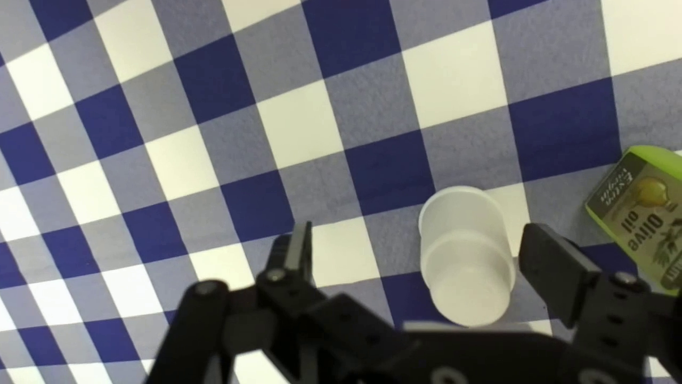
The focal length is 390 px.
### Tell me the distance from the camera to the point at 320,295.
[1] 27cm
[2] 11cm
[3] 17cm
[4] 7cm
2

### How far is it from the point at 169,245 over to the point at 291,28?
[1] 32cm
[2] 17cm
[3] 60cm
2

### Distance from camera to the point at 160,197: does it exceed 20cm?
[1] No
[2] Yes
2

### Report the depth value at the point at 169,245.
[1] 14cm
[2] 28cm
2

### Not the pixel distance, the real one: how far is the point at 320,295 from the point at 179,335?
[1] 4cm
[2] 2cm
1

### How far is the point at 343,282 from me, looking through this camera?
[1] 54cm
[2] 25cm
2

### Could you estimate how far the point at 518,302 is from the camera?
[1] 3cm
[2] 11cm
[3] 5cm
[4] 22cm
4

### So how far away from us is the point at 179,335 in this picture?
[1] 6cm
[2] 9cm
2

